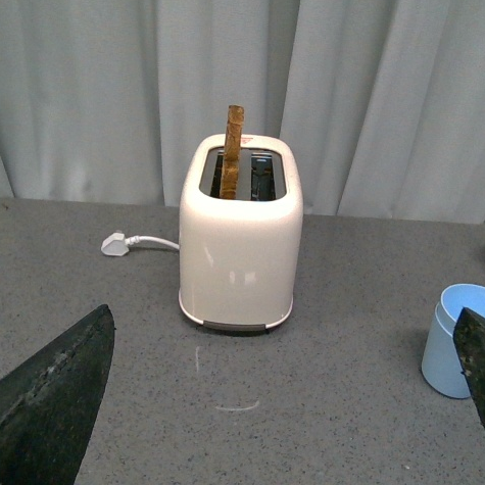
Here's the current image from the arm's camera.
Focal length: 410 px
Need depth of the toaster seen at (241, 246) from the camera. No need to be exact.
Approx. 40 cm.

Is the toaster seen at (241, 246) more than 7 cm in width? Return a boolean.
True

